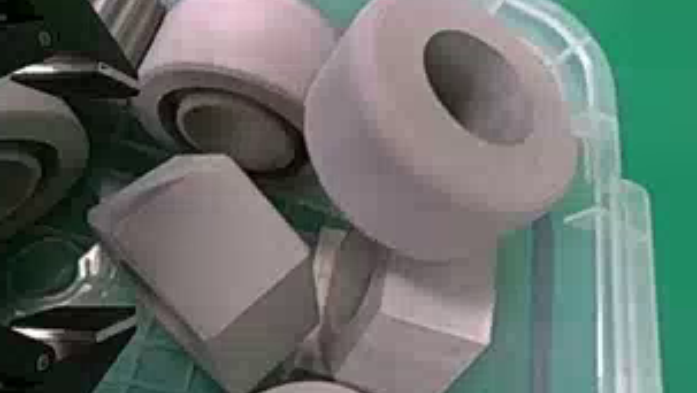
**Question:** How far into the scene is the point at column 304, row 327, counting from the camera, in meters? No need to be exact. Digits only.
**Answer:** 0.21

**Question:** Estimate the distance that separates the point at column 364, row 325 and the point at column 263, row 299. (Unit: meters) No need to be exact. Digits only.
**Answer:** 0.04

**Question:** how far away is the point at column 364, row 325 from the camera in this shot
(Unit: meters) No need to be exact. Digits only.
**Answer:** 0.20

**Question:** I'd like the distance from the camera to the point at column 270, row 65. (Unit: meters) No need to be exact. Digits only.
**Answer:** 0.19

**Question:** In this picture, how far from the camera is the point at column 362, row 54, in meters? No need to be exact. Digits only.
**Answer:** 0.16

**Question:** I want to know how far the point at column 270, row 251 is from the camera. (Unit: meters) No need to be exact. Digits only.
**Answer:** 0.18

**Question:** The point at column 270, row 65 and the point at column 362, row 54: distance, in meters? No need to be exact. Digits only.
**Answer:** 0.05

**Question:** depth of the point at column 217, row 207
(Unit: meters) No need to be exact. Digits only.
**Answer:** 0.18

